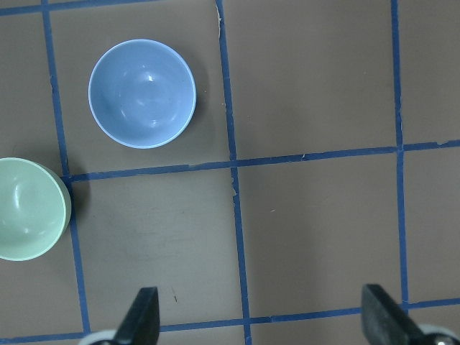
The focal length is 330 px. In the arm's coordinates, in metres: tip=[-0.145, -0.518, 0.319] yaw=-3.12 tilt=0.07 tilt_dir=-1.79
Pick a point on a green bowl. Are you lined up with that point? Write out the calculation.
Green bowl: at (36, 208)
Spot straight below the gripper: (238, 202)
Gap right in the picture ≈ -0.291 m
Gap up in the picture ≈ 0.000 m
Picture right, in the arm's axes = (cos(yaw), sin(yaw)) = (cos(-3.12), sin(-3.12)) = (-1.000, -0.022)
Picture up, in the arm's axes = (-sin(yaw), cos(yaw)) = (0.022, -1.000)
Move = gap right * picture right + gap up * picture up = -0.291 * (-1.000, -0.022) + 0.000 * (0.022, -1.000) = (0.291, 0.006) m
New position = tip + move = (-0.145, -0.518) + (0.291, 0.006) = (0.146, -0.512) m
Length of the move = sqrt(0.291^2 + 0.006^2) = 0.291 m
Lined up (within 0.02 m)? 0.291 >= 0.02, so no
